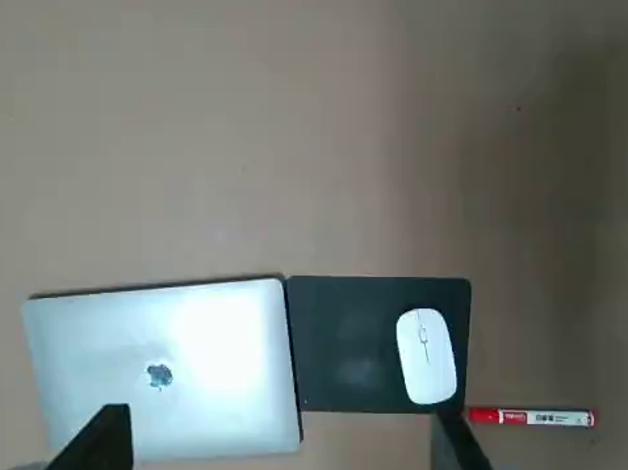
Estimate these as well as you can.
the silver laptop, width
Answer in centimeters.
About 20.9 cm

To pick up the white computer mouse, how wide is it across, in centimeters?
About 5.8 cm

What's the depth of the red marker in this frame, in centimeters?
About 59.0 cm

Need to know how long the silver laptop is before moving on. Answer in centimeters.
About 30.3 cm

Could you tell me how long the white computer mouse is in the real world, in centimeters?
About 10.8 cm

